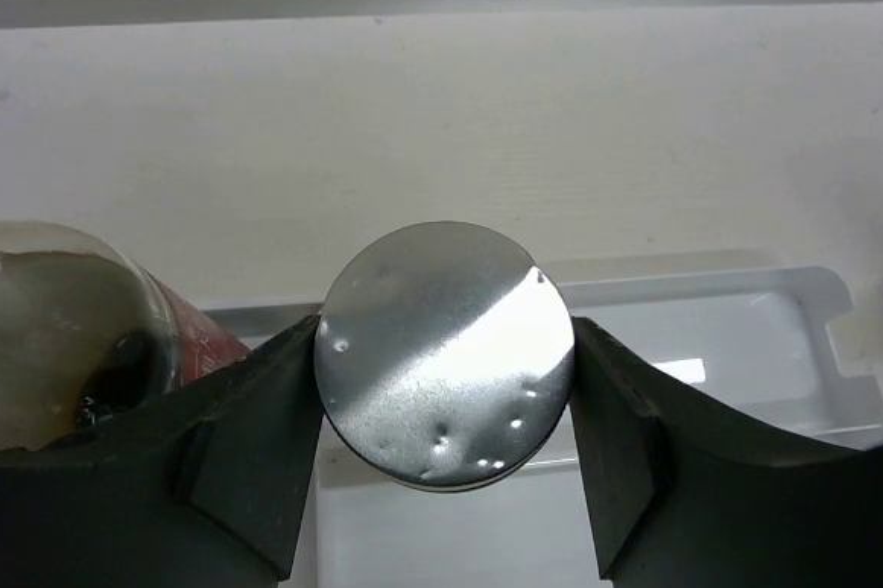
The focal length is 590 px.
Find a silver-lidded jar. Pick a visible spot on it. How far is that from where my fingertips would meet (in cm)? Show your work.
Where the fingertips would meet: at (446, 331), depth ~ 14.9 cm
Silver-lidded jar: at (447, 356), depth ~ 12.3 cm
Forward = object depth - fingertip depth = 12.3 - 14.9 = -2.6 cm
Right of the fingertips ~ 0.1 cm
Down from the fingertips ~ 0.2 cm
Total distance = sqrt(forward**2 + right**2 + down**2) = sqrt((-2.6)**2 + 0.1**2 + 0.2**2) = 2.6 cm
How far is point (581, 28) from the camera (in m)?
0.38
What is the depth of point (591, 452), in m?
0.12
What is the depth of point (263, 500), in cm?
10.1
